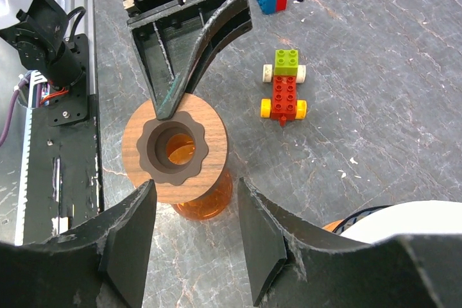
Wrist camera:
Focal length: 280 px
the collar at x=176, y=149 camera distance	0.270 meters
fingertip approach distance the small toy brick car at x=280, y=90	0.239 meters
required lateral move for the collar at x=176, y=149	left
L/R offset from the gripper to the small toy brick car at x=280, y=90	right 0.117 meters
